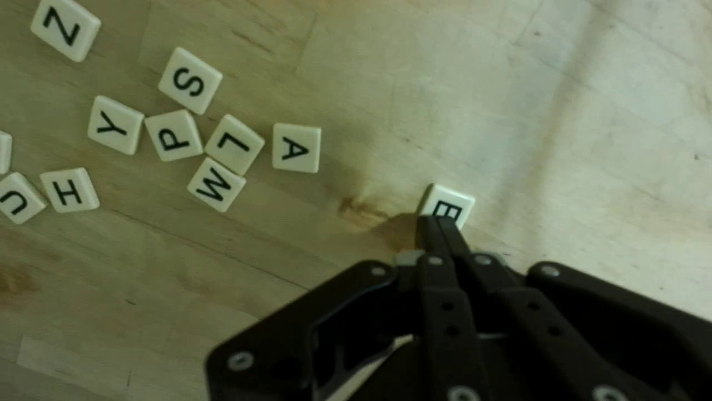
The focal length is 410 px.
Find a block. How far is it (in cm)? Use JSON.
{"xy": [191, 78], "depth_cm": 15.5}
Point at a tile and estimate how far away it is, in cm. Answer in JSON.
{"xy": [171, 127], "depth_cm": 16.3}
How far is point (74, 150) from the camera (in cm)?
17.3
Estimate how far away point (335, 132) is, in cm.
16.5
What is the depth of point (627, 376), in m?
0.076
